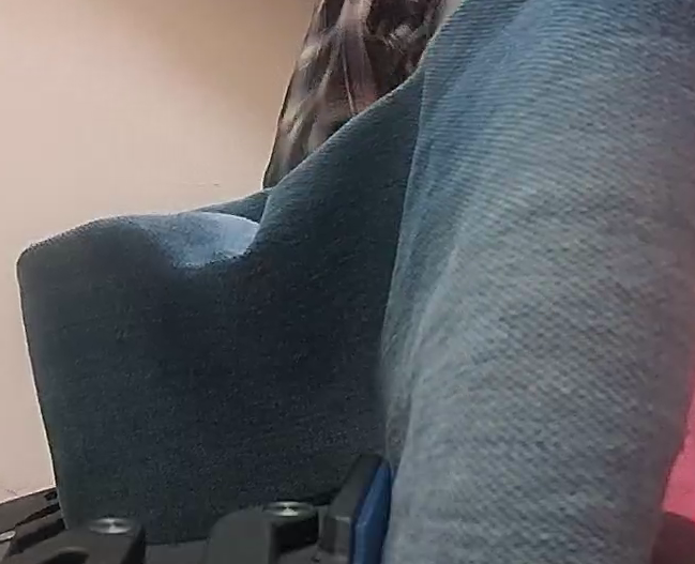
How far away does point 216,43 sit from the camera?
1388 millimetres

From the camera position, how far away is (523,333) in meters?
0.083

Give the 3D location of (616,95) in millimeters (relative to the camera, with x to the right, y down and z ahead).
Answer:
(31, -22, 88)

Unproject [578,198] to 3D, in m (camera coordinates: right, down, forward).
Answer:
(0.025, -0.009, 0.086)

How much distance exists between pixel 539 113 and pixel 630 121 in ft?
0.039

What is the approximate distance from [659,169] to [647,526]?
3.9 cm

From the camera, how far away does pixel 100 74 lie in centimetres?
127.9

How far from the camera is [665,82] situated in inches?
3.43

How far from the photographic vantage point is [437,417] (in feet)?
0.289

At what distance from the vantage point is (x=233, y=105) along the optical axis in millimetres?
1404

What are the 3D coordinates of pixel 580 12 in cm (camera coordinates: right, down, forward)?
(2.9, -3.5, 9.5)

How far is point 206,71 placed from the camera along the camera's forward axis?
1375mm

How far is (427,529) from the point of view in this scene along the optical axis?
0.277 ft

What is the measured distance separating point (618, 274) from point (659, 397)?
14 millimetres

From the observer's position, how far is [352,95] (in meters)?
0.418

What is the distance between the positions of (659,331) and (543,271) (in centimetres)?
1.4
